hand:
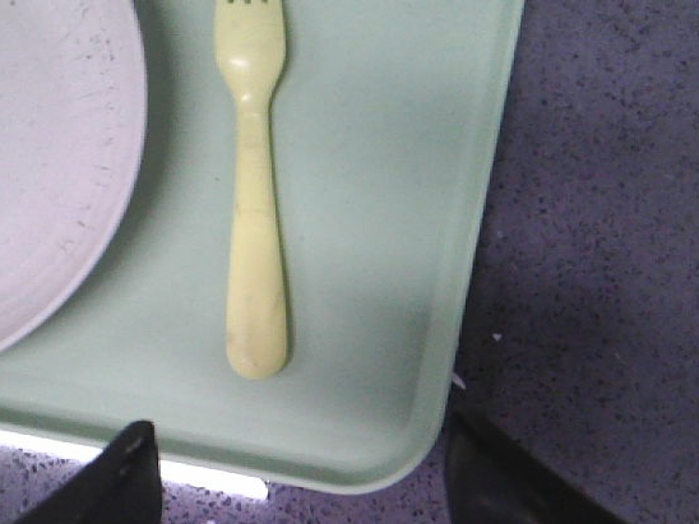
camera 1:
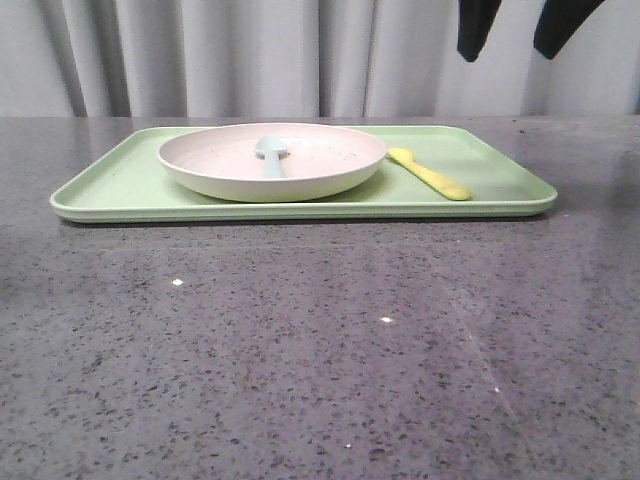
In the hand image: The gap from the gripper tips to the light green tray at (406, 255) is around 13.4 centimeters.
